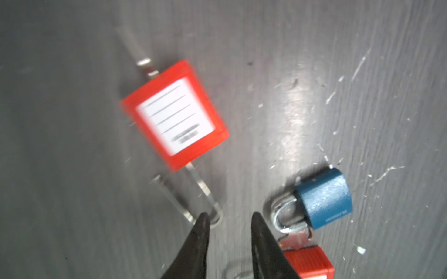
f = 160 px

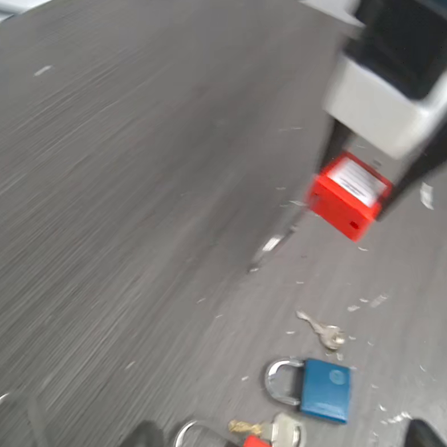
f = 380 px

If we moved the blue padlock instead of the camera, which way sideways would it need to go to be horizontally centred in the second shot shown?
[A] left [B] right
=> A
